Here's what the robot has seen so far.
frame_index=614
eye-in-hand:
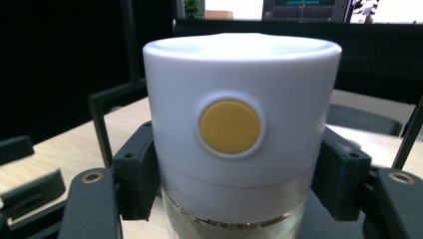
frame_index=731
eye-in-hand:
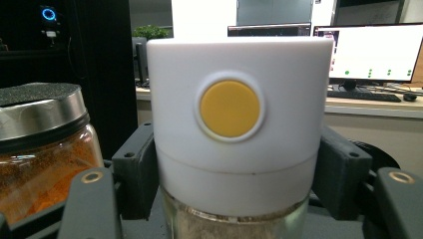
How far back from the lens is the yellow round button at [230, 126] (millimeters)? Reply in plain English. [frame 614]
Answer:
57 millimetres, roughly.
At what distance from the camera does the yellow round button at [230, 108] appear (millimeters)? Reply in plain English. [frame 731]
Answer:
I'd estimate 59 millimetres.
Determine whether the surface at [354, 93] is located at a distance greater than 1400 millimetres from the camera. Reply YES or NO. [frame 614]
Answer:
NO
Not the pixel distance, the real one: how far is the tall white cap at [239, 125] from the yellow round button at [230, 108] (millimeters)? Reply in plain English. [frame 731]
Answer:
Roughly 5 millimetres in a straight line.
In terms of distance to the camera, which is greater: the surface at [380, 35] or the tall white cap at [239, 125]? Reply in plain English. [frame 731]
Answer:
It's the surface at [380, 35].
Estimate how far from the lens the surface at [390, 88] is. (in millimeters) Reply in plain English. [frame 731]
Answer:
It's roughly 1520 millimetres from the lens.
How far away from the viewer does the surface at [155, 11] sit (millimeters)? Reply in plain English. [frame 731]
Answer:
About 3684 millimetres.
